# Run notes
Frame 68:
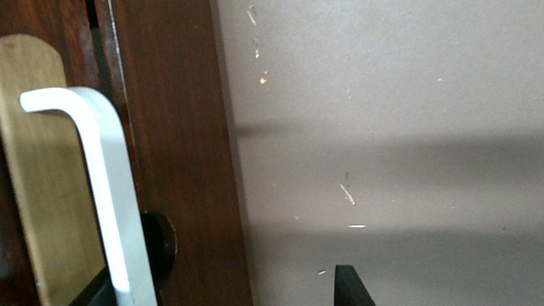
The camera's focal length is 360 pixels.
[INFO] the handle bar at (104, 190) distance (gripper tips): 7 centimetres
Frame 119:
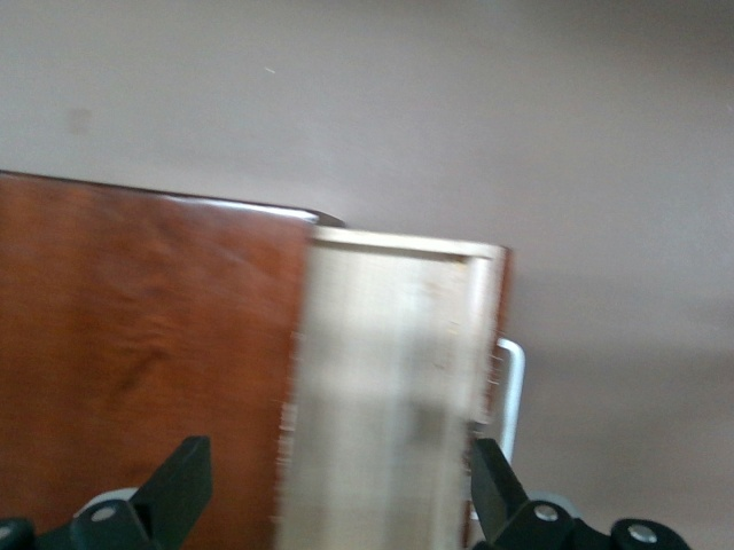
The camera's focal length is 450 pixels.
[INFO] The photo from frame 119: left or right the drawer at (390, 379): right
